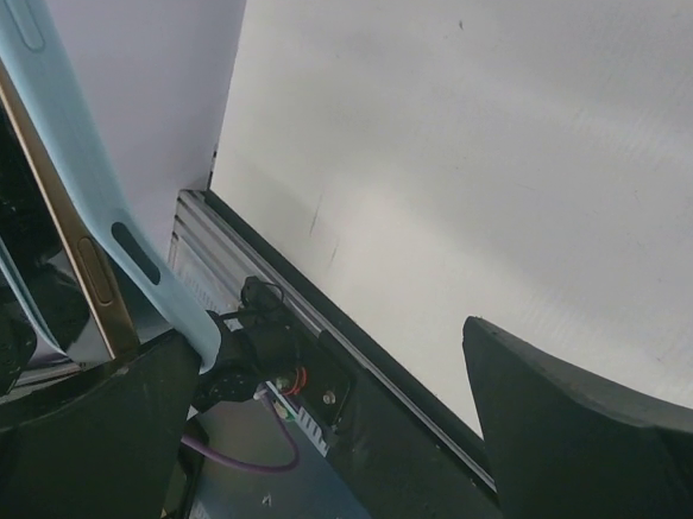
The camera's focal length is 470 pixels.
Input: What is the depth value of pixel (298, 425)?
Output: Around 52.8 centimeters.
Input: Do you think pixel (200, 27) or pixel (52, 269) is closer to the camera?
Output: It looks like pixel (52, 269) is nearer.
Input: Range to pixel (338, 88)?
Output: Approximately 43.9 centimeters.
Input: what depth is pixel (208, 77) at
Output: It's roughly 62.9 centimeters from the lens.
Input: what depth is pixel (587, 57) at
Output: Approximately 28.7 centimeters.
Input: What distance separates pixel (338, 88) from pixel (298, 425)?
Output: Looks like 36.7 centimeters.
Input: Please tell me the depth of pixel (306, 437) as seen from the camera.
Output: 52.2 centimeters from the camera.
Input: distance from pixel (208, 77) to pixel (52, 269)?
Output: About 55.2 centimeters apart.
